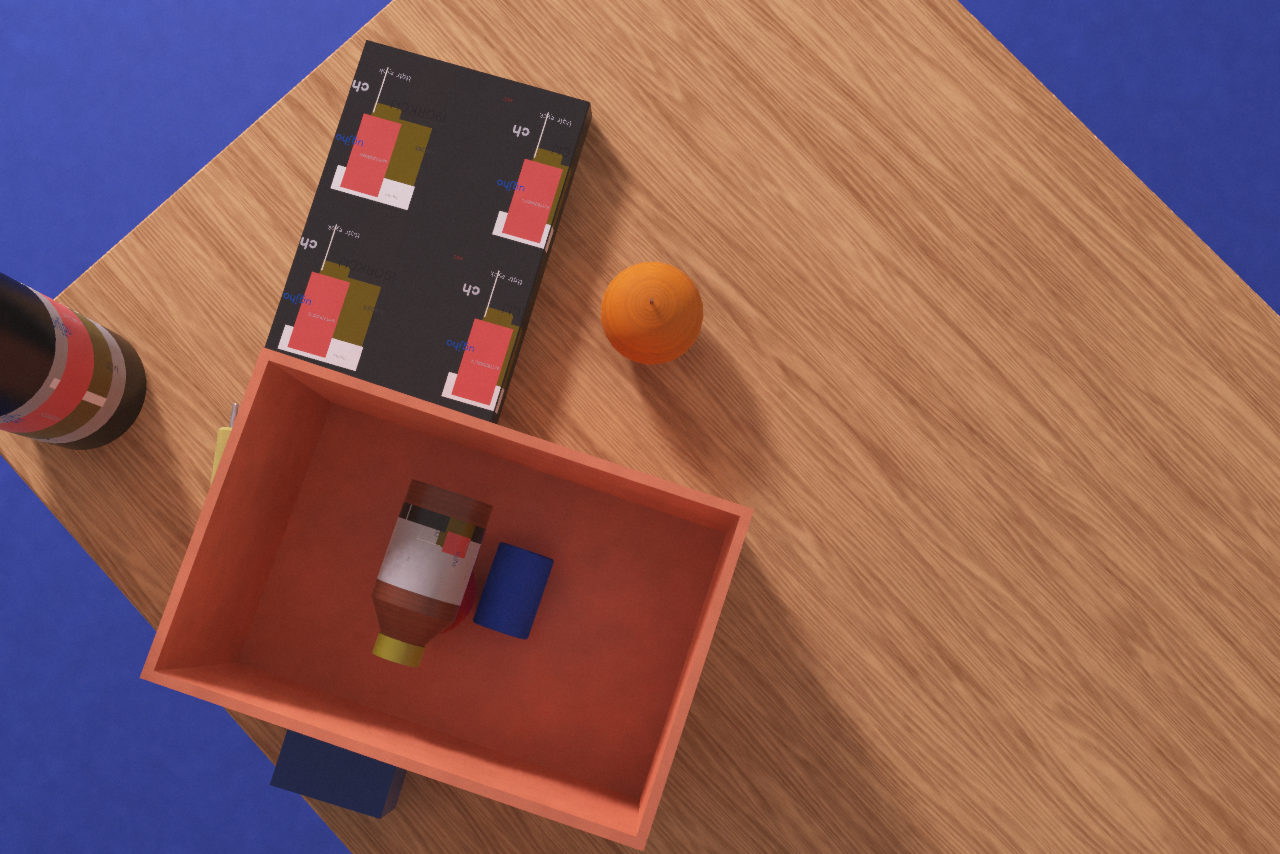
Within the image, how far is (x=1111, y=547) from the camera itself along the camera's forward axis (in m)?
1.00

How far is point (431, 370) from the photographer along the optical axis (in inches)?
38.98

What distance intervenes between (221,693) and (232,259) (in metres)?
0.34

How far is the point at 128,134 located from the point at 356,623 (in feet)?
3.67

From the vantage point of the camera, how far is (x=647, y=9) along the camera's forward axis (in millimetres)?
1052

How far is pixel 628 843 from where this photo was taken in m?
0.81

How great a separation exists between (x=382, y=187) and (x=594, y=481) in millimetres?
259

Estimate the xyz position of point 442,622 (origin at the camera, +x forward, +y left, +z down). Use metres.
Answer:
(0.891, 0.120, 0.119)

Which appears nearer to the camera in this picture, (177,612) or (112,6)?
(177,612)

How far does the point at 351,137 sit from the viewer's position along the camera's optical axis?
101.2 centimetres

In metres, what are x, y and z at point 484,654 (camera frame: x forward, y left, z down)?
(0.991, 0.105, 0.154)

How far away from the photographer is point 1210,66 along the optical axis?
1871mm

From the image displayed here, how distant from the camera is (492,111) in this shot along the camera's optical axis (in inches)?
39.89

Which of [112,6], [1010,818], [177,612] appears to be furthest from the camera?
[112,6]

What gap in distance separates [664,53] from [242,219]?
0.32 metres

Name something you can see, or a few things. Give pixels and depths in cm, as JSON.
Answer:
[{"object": "bottle", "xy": [426, 569], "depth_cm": 88.1}, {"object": "block", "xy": [337, 775], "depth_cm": 93.2}]

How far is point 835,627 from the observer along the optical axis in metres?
0.99

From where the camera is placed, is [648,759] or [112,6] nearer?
[648,759]
